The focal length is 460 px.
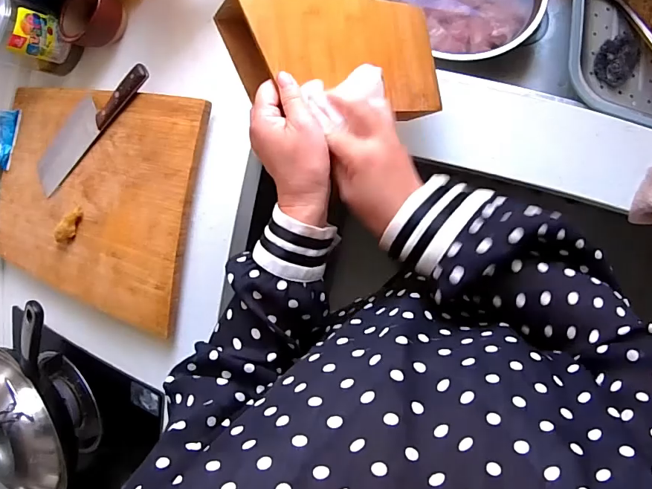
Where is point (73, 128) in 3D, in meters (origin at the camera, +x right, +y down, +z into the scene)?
(-0.425, -0.194, 0.664)

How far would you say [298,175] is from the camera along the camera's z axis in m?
0.350

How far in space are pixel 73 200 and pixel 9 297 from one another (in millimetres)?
356

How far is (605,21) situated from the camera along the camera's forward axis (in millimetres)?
547

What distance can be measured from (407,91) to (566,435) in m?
0.346

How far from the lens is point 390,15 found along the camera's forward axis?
1.388ft

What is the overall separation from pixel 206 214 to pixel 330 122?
345mm

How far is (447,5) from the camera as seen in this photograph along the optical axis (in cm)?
68.2

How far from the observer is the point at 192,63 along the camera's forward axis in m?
0.637

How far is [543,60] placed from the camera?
2.272ft

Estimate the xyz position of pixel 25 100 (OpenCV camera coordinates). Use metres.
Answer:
(-0.603, -0.286, 0.735)

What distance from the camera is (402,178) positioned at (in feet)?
1.141

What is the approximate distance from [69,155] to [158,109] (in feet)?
0.670

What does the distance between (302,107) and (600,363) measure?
0.305 m

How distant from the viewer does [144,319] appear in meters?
0.654

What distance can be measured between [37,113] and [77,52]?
138mm

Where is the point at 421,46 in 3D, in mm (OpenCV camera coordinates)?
(100, -209, 443)

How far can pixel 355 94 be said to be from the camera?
375 millimetres
